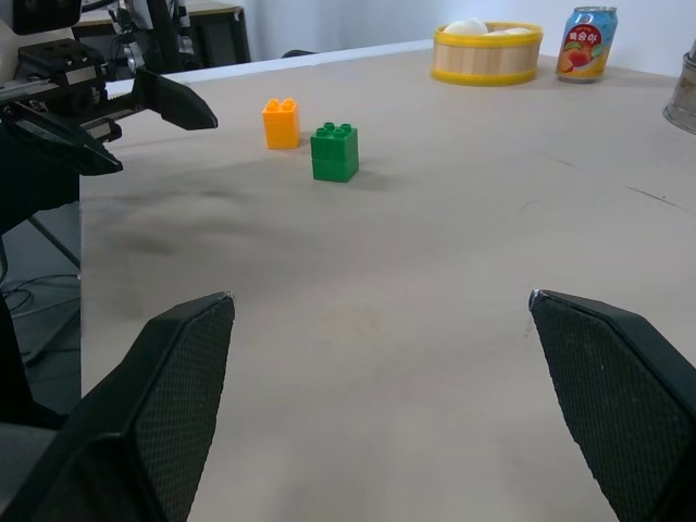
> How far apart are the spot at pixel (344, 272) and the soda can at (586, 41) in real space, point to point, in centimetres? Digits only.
55.2
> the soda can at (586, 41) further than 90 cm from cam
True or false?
false
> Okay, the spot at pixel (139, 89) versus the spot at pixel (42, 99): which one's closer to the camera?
spot at pixel (42, 99)
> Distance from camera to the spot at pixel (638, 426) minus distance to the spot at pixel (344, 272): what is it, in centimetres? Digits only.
-18.1
